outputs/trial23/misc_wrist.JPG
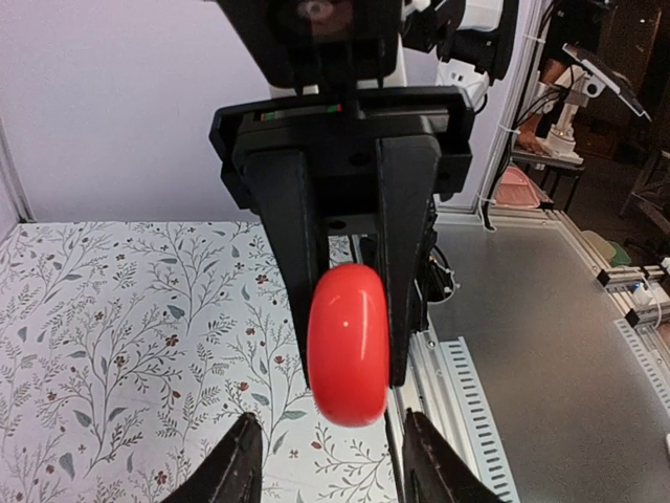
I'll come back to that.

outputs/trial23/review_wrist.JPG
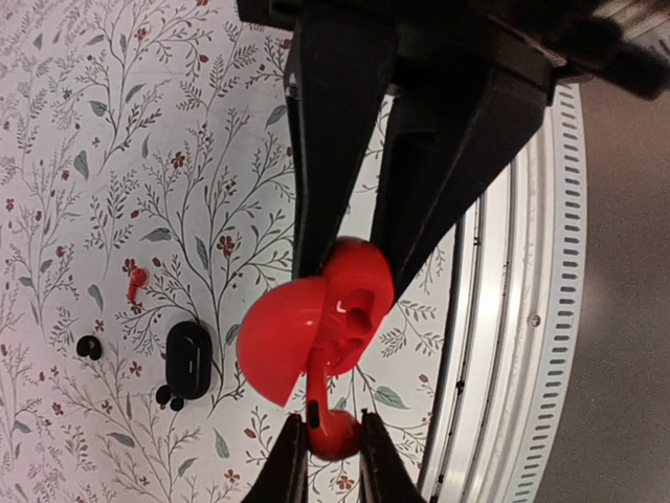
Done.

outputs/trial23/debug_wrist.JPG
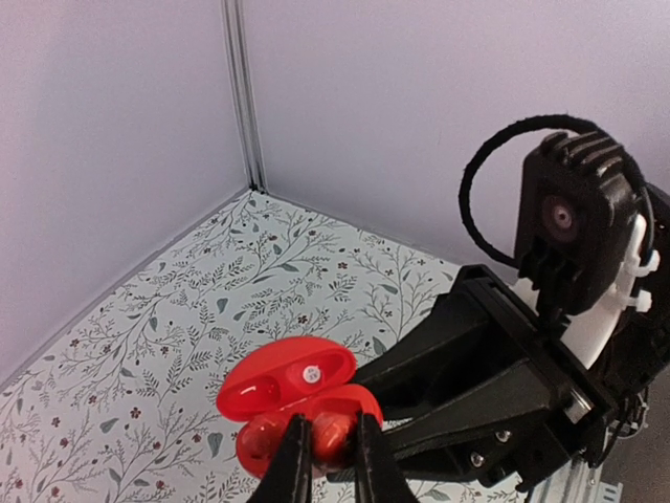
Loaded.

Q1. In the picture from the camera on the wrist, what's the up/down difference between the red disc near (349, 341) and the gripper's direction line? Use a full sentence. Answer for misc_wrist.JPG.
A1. Seen from the wrist camera, the red disc near (349, 341) sits off the gripper axis vertically, at 3.0cm up.

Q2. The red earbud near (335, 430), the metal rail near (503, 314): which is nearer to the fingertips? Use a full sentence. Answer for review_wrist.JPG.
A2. Measured against the red earbud near (335, 430) and the metal rail near (503, 314), the gripper tips sit closer to the red earbud.

